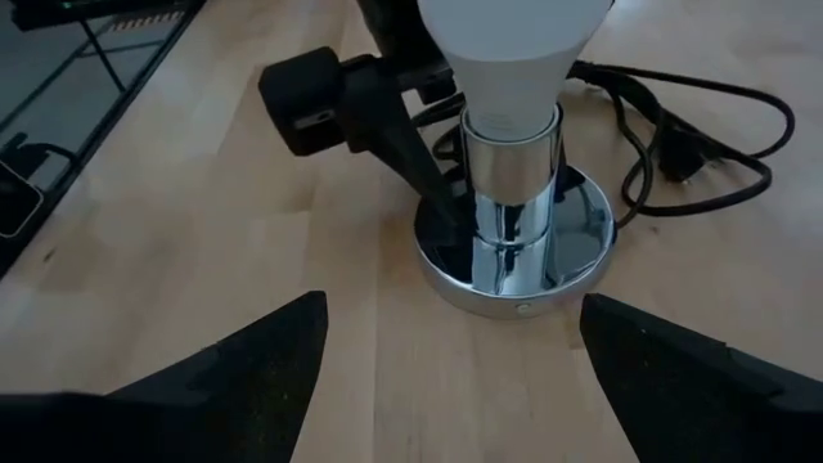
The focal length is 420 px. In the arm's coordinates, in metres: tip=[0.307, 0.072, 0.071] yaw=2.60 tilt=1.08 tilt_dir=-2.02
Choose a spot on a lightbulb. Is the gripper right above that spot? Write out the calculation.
Lightbulb: at (509, 43)
Where the gripper would land: (474, 406)
Error right in the picture ≈ 0.023 m
Error up in the picture ≈ 0.057 m
Picture right, in the arm's axes = (cos(yaw), sin(yaw)) = (cos(2.60), sin(2.60)) = (-0.857, 0.516)
Picture up, in the arm's axes = (-sin(yaw), cos(yaw)) = (-0.516, -0.857)
Move = error right × picture right + error up × picture up = 0.023 × (-0.857, 0.516) + 0.057 × (-0.516, -0.857) = (-0.049, -0.037) m
New position = tip + move = (0.307, 0.072) + (-0.049, -0.037) = (0.258, 0.035) m
Distance to move = √((-0.049)² + (-0.037)²) = 0.061 m
Lined up (within 0.02 m)? 0.061 ≥ 0.02, so no
